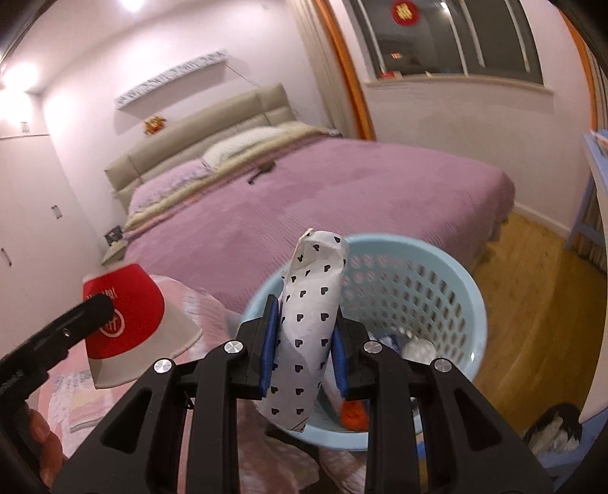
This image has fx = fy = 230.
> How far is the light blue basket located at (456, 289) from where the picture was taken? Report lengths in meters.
0.220 m
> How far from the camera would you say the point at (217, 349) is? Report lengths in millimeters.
77 mm
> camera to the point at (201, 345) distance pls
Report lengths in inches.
9.1 in
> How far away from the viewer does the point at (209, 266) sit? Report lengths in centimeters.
72.8 cm
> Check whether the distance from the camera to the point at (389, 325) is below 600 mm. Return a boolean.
true
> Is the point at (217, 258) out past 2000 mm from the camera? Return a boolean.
false
